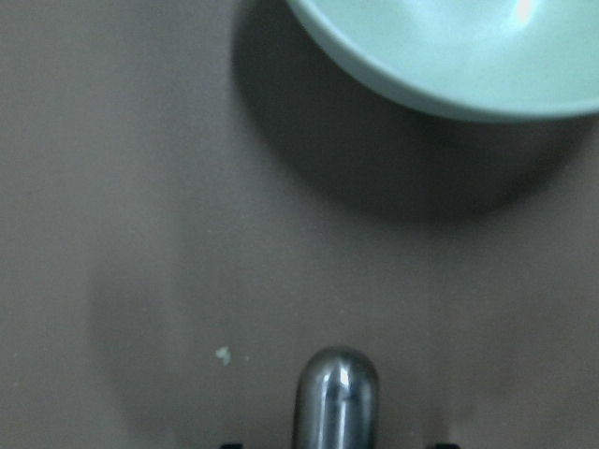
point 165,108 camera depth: 15.0 cm.
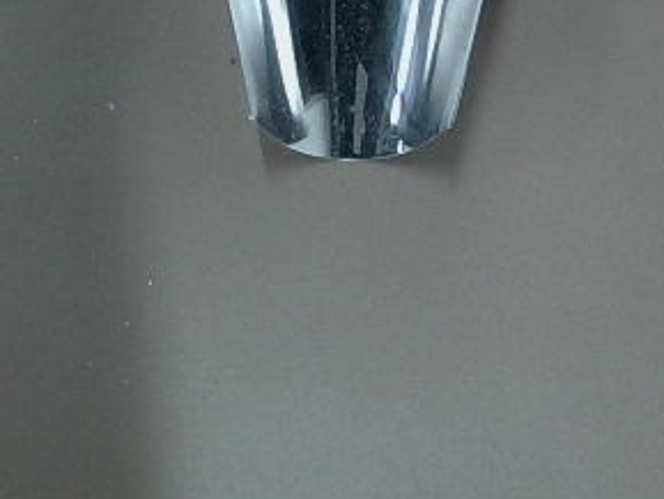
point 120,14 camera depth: 36.9 cm.
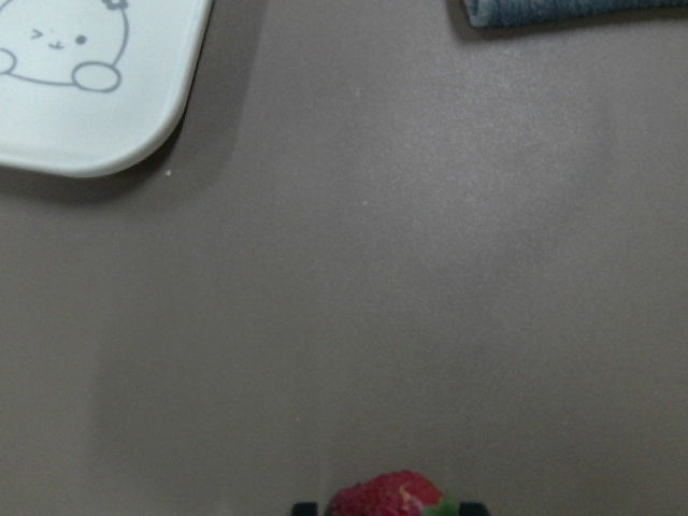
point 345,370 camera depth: 16.4 cm.
